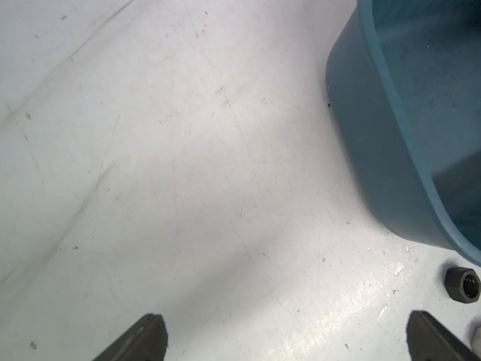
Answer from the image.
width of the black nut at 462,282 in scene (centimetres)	2.5
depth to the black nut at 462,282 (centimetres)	17.8
